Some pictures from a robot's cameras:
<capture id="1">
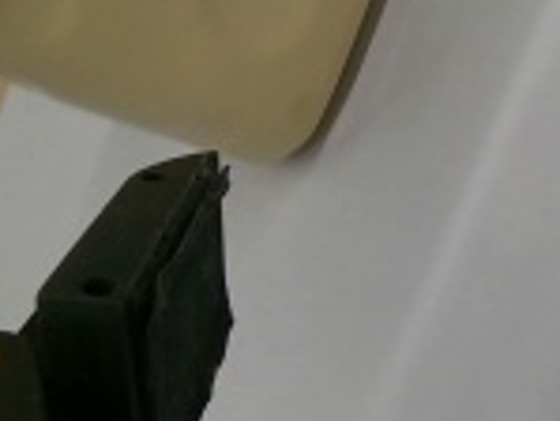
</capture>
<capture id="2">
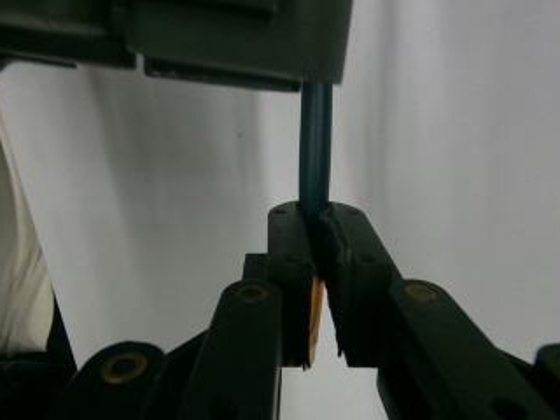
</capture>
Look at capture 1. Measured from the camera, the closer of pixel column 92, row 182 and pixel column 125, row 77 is pixel column 125, row 77.
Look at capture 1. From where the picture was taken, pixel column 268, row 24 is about 206 millimeters away.
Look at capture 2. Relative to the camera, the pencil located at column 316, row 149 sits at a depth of 80 millimeters.
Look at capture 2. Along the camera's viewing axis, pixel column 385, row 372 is 70 millimeters out.
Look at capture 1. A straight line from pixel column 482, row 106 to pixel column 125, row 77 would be 84 millimeters long.
